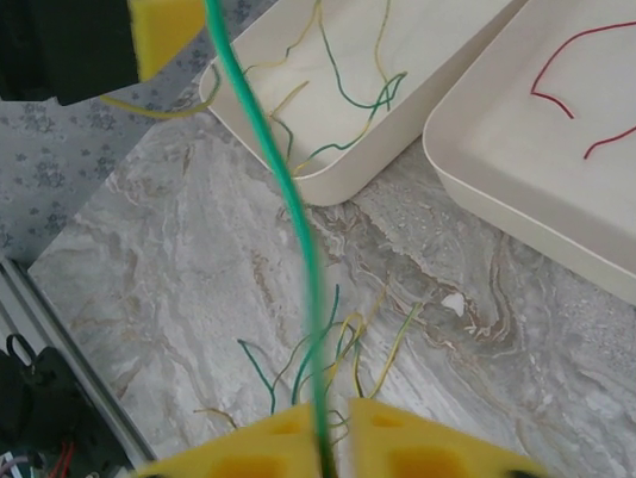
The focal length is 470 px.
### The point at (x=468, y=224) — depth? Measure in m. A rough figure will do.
0.43m

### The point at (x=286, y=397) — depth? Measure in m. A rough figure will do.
0.43m

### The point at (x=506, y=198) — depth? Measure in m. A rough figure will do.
0.43m

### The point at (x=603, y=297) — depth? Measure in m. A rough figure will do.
0.36m

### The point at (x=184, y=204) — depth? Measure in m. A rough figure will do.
0.60m

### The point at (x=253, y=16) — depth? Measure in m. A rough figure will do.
0.71m

